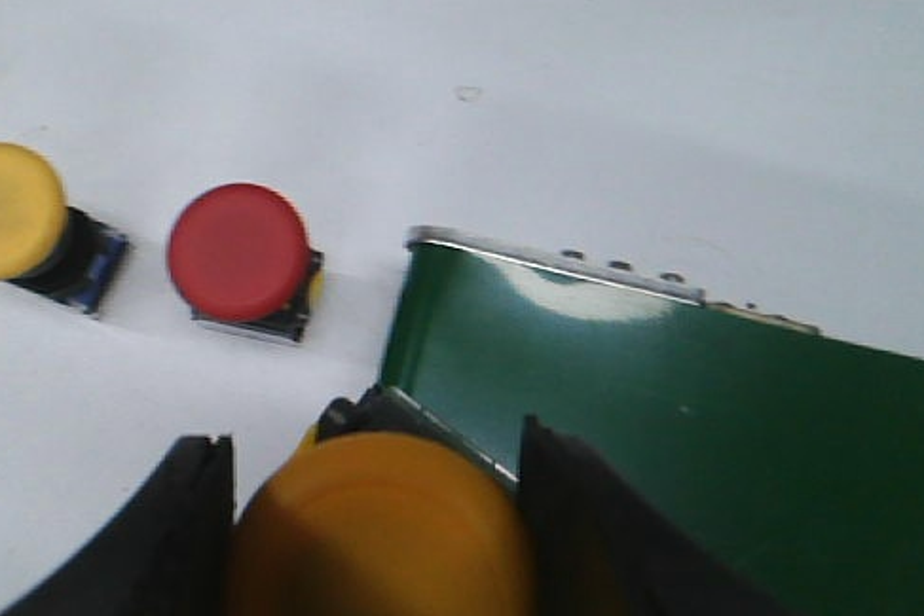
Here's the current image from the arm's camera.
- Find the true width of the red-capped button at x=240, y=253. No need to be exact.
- around 4 cm
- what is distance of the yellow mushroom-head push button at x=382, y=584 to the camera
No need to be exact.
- around 11 cm
